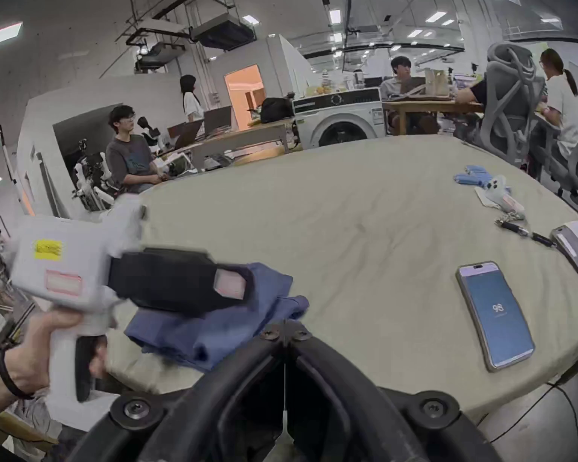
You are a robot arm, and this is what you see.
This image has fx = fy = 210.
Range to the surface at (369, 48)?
560.8 cm
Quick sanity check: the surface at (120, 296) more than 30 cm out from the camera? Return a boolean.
false
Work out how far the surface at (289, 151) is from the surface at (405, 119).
87.0 cm
